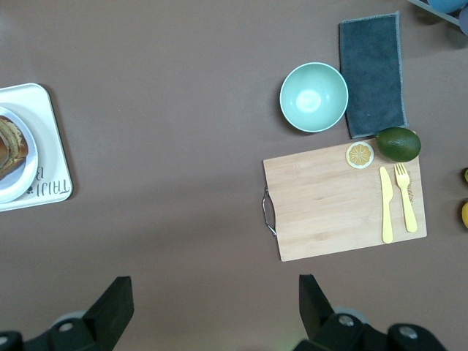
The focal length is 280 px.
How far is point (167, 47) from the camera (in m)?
0.59
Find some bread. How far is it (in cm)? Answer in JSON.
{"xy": [13, 145], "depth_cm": 57.7}
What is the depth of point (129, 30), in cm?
59.2
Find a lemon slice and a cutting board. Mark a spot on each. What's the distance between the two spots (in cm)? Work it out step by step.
Lemon slice: pixel (360, 153), depth ≈ 60.2 cm
Cutting board: pixel (327, 201), depth ≈ 62.1 cm
Difference in the image plane ≈ 12.3 cm
Depth difference = 62.1 − 60.2 = 1.9 cm
Distance = √(difference in the image plane² + depth difference²) = √(12.3² + 1.9²) = 12.4 cm
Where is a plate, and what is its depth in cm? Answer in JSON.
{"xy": [17, 182], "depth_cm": 64.5}
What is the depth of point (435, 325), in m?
0.66
